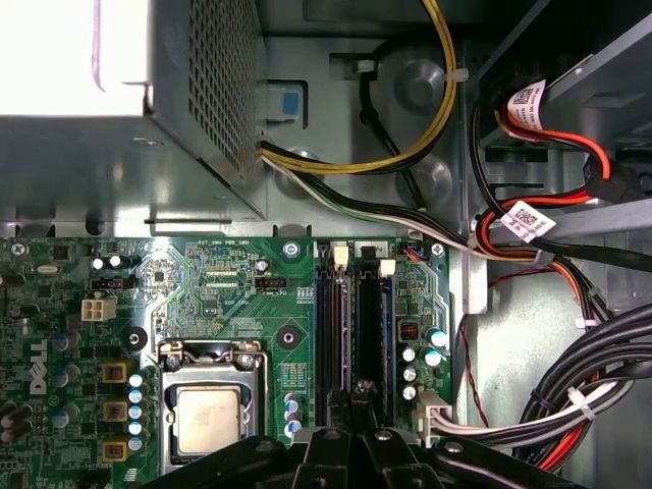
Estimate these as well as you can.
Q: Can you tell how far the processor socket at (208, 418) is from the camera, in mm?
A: 191 mm
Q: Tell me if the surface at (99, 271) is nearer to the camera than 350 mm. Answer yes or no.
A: yes
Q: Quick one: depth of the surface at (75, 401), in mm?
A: 194 mm
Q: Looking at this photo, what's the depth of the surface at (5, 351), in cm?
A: 19 cm
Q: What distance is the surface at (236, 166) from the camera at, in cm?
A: 13 cm
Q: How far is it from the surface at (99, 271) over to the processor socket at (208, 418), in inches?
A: 3 in
